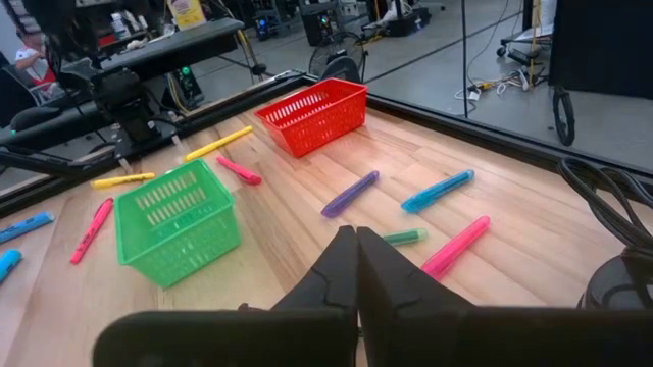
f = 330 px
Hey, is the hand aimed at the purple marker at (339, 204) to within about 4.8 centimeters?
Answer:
no
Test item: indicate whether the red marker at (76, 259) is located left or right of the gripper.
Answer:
left
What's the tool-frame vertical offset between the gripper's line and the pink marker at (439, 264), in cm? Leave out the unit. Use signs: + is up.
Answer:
-9.4
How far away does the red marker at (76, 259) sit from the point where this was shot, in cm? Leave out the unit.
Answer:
41.1
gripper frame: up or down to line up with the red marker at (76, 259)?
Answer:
down
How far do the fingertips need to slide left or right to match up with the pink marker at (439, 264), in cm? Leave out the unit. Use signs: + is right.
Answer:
8.1
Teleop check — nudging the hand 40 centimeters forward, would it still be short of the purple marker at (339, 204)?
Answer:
no
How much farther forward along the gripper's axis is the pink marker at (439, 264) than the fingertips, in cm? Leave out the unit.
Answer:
12.6
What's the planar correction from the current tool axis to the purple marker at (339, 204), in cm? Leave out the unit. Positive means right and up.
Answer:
(0.6, -8.9)
